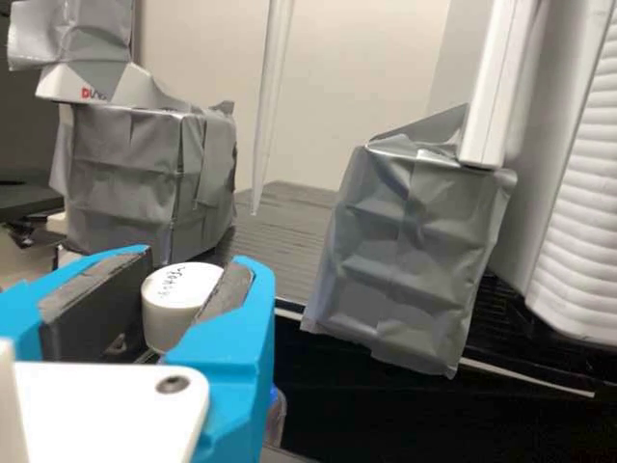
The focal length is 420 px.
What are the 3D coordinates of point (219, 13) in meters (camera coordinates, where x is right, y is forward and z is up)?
(-0.156, 0.745, 0.383)

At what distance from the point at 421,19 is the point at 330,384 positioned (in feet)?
1.937

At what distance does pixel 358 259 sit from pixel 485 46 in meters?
0.125

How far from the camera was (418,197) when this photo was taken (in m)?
0.223

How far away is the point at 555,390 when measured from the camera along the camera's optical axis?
0.255 metres

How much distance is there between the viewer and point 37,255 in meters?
0.363

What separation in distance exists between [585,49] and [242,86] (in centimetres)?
63.5

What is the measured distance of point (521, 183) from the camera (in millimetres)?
260

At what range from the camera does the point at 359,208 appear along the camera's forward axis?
0.234 metres

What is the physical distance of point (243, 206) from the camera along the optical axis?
48.7 cm

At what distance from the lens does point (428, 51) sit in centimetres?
66.5

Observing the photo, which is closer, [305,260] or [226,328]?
[226,328]

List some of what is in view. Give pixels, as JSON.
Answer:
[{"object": "white cap", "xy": [178, 299]}, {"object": "bottle", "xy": [275, 415]}]

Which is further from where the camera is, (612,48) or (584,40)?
(584,40)

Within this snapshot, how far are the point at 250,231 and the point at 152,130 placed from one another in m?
0.143

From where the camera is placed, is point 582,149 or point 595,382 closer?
point 582,149

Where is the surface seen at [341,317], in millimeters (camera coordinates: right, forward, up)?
(21, 257, -53)

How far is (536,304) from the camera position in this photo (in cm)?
22.4
